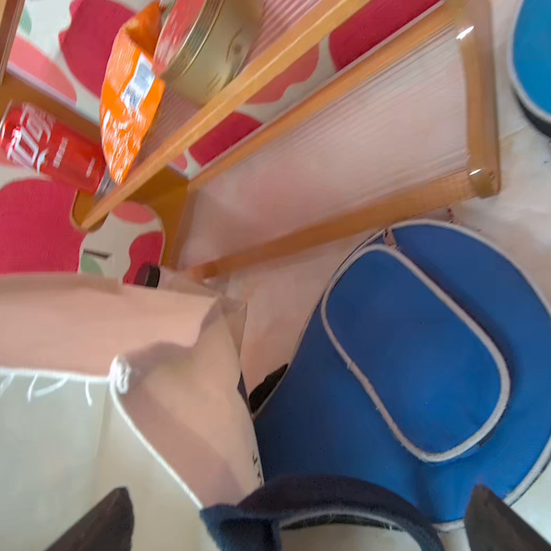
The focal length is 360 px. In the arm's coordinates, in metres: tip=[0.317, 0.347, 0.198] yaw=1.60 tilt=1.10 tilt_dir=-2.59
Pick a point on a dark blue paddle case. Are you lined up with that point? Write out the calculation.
Dark blue paddle case: at (416, 373)
Where the gripper would land if lowered vertically: (507, 495)
Gap right in the picture ≈ -0.027 m
Gap up in the picture ≈ 0.066 m
Picture right, in the arm's axes = (cos(yaw), sin(yaw)) = (cos(1.60), sin(1.60)) = (-0.029, 1.000)
Picture up, in the arm's axes = (-sin(yaw), cos(yaw)) = (-1.000, -0.029)
Move = gap right · picture right + gap up · picture up = -0.027 · (-0.029, 1.000) + 0.066 · (-1.000, -0.029) = (-0.065, -0.029) m
Goal = tip + move = (0.317, 0.347) + (-0.065, -0.029) = (0.252, 0.318) m
Distance to move = √((-0.065)² + (-0.029)²) = 0.071 m
Lined up (within 0.02 m)? 0.071 ≥ 0.02, so no
